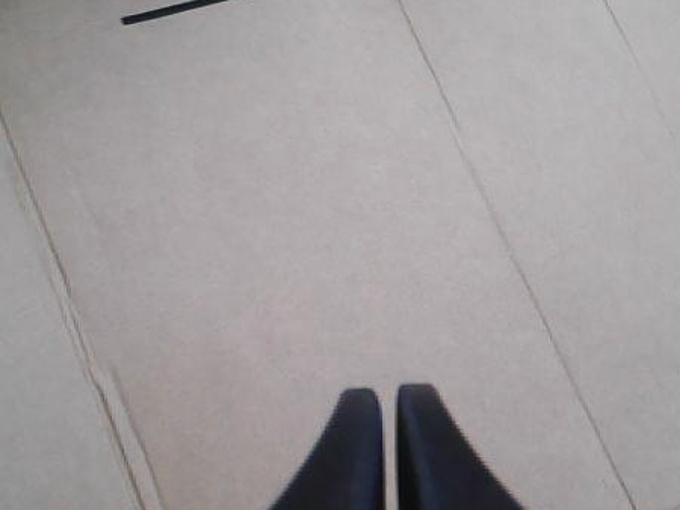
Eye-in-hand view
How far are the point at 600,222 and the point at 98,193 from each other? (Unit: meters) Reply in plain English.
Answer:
In the real scene, the point at 600,222 and the point at 98,193 are separated by 0.224 m, point to point.
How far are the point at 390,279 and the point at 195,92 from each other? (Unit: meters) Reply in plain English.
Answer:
In the real scene, the point at 390,279 and the point at 195,92 are separated by 0.115 m, point to point.
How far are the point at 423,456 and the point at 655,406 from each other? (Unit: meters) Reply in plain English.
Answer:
In the real scene, the point at 423,456 and the point at 655,406 are separated by 0.276 m, point to point.
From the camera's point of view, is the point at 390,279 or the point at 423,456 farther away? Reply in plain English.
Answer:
Out of the point at 423,456 and the point at 390,279, the one further from the camera is the point at 390,279.
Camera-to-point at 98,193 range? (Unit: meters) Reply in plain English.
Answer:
Relative to the camera, the point at 98,193 sits at a depth of 0.303 m.
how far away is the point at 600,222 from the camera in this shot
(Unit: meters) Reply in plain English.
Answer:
From where the picture was taken, the point at 600,222 is about 0.349 m away.
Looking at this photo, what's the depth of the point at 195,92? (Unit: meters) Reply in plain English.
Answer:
The distance from the camera to the point at 195,92 is 0.321 m.
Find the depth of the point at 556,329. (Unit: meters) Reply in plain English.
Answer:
Relative to the camera, the point at 556,329 sits at a depth of 0.330 m.
